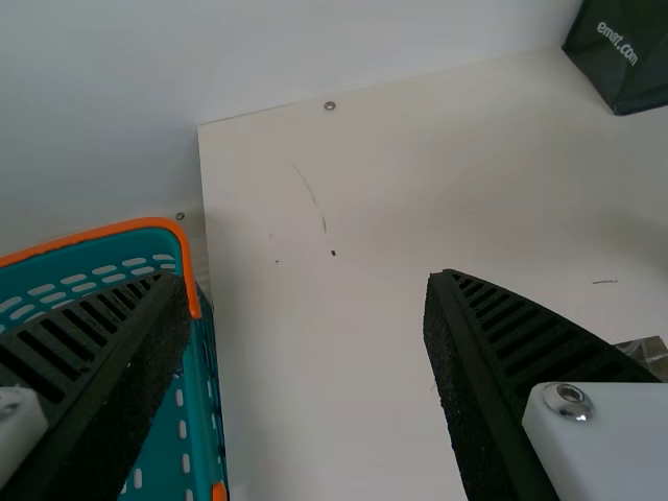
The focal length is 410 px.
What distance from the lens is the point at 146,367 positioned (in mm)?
91

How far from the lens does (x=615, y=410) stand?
0.210 feet

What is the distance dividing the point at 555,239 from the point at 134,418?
1.354 ft

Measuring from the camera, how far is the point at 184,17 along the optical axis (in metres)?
0.40

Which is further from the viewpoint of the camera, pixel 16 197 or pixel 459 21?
pixel 16 197

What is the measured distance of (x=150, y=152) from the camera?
53.1 cm

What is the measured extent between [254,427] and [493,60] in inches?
20.18

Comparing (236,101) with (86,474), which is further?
(236,101)

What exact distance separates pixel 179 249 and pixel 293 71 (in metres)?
0.26

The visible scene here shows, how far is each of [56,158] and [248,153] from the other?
0.803 feet

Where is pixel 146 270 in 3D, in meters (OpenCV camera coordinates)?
(-0.208, 0.030, 0.450)

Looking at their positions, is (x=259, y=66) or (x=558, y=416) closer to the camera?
(x=558, y=416)

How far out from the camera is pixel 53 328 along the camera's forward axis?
0.290 ft

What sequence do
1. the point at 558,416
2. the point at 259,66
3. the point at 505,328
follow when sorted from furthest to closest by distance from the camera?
the point at 259,66, the point at 505,328, the point at 558,416

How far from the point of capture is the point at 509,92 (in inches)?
19.52

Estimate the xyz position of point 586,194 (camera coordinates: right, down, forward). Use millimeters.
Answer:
(263, -51, 421)

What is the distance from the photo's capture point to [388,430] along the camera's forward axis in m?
0.34

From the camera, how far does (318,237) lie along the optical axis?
16.73 inches

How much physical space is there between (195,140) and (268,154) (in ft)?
0.39

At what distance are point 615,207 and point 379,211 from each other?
24.0 centimetres

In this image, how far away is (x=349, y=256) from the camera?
412 millimetres

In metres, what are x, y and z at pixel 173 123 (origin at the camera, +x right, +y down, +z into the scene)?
(-0.198, -0.148, 0.500)

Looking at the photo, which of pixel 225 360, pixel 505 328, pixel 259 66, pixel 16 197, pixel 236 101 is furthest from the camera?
pixel 16 197
